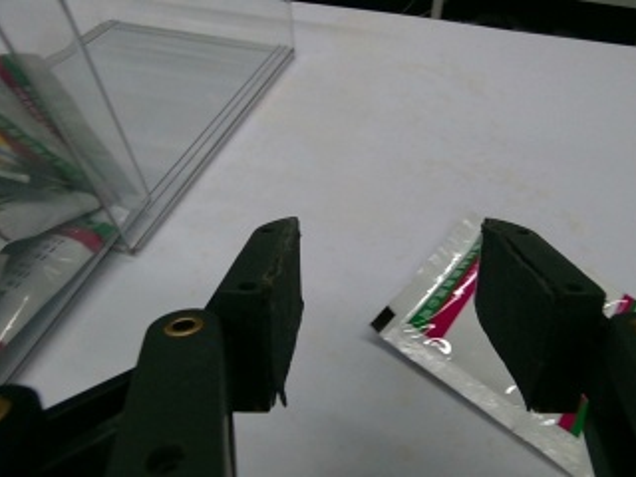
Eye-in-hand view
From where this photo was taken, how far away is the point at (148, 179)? About 20.6 cm
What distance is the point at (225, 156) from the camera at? About 23.1 cm
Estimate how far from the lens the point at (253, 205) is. About 20.7 cm
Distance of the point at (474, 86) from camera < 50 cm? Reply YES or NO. YES
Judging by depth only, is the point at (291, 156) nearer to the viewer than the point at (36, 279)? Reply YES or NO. NO
